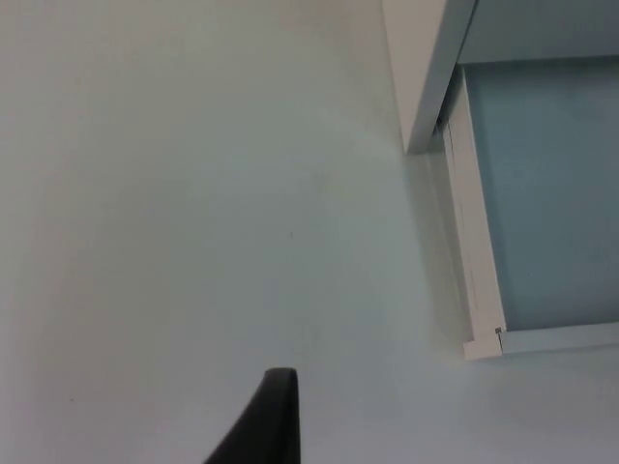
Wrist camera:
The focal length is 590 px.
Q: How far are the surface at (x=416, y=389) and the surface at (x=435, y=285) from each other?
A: Approximately 0.071 metres
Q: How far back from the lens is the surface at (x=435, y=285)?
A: Approximately 0.401 metres
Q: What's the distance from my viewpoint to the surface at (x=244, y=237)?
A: Approximately 0.417 metres
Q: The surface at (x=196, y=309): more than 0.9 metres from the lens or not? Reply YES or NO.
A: NO
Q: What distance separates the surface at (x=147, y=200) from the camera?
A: Approximately 0.429 metres
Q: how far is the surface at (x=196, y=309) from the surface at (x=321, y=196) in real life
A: Approximately 0.119 metres
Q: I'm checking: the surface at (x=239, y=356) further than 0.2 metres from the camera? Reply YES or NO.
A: YES
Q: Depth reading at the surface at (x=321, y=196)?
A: Approximately 0.429 metres
